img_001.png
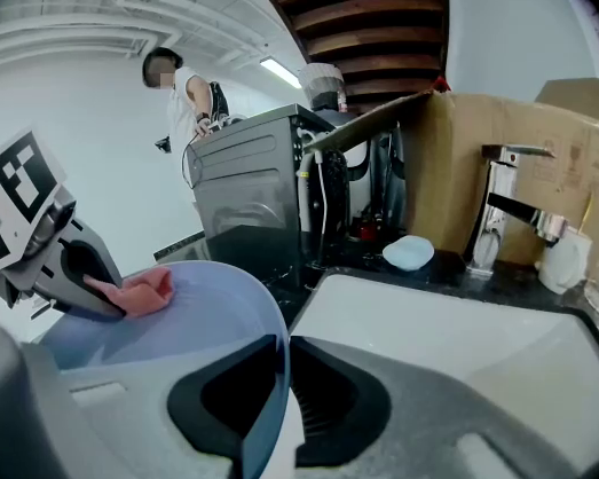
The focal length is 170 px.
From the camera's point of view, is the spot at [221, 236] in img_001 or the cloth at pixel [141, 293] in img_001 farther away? The spot at [221, 236] in img_001 sits farther back.
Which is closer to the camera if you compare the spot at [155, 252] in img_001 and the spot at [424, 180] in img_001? The spot at [424, 180] in img_001, I think.
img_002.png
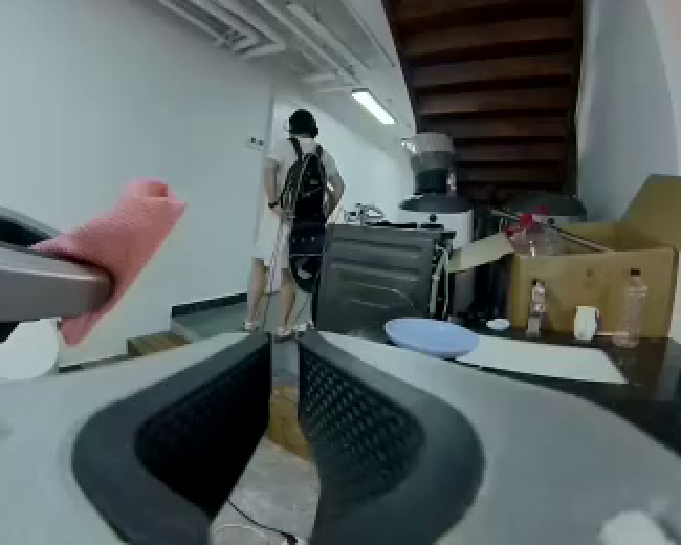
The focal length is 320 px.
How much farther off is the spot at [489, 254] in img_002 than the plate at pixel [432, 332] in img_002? Roughly 19.2 cm.
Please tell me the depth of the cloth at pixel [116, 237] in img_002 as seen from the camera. Around 14.5 cm.
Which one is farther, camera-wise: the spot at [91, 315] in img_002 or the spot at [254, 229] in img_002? the spot at [254, 229] in img_002
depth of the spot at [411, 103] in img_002 Somewhere near 230.5 cm.
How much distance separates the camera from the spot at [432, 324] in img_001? Maybe 14.9 cm.
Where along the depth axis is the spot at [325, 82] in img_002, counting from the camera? It's about 296.6 cm away.
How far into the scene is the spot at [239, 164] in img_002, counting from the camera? The camera is 249.6 cm from the spot at [239, 164] in img_002.
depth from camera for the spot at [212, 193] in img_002 Looks like 230.5 cm.
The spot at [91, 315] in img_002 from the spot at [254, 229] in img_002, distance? That's roughly 277.0 cm.
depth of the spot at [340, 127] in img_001 24.2 cm.
